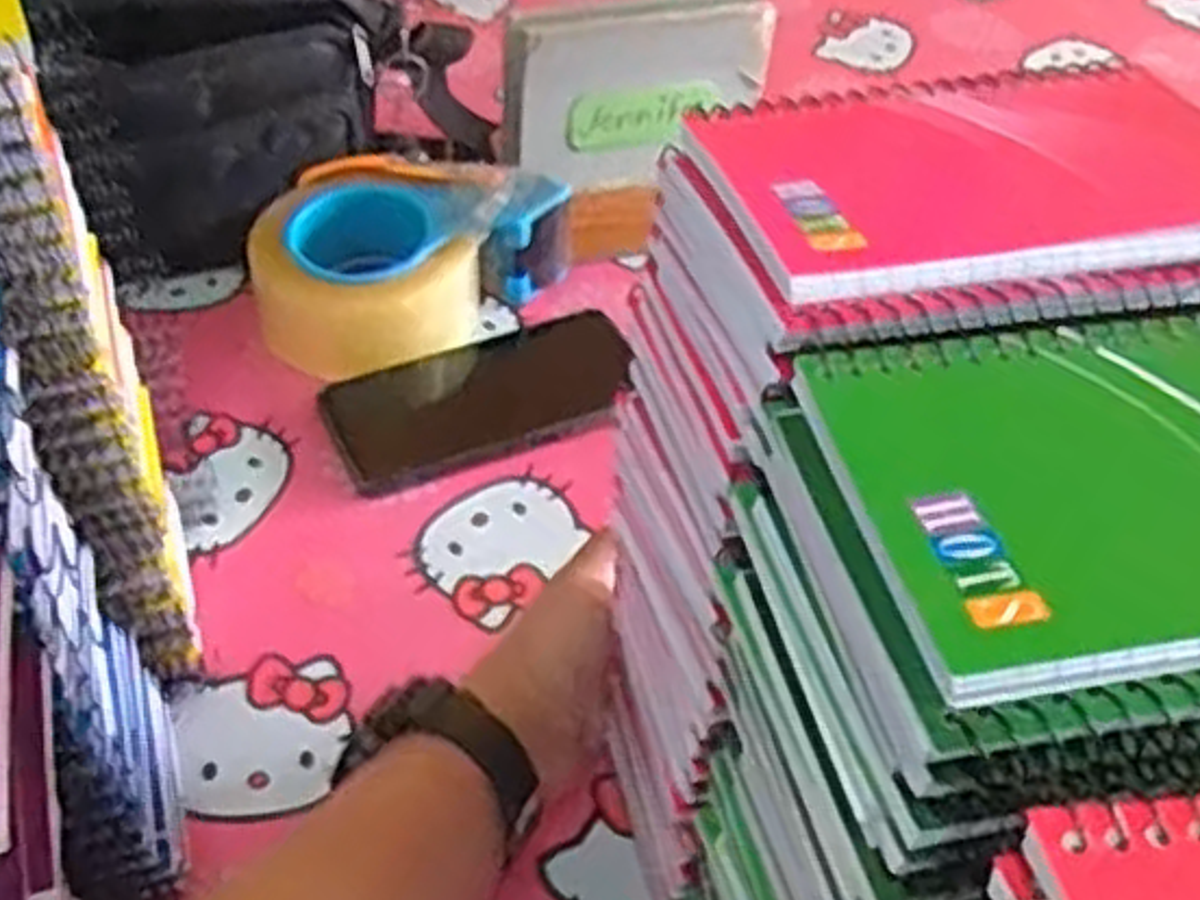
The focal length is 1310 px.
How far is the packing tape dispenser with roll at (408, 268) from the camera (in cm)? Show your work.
Edge pixels: (249, 276), (571, 196)
Real size ≈ 18.2 cm
Size in the image = √((571 - 249)² + (276 - 196)²) = 332 px
Depth = focal length × real size / size in the image = 1310 × 18.2 / 332 = 71.8 cm
